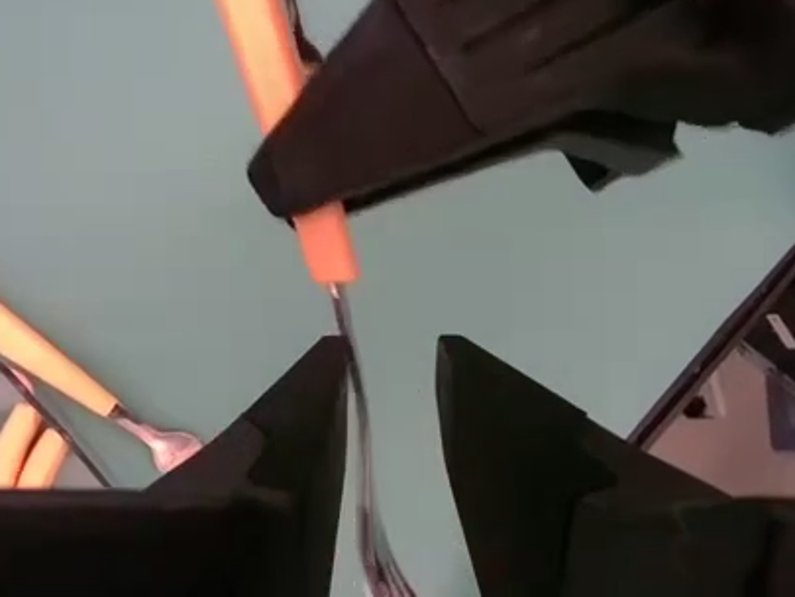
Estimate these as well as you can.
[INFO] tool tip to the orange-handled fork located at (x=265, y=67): 5.2 centimeters
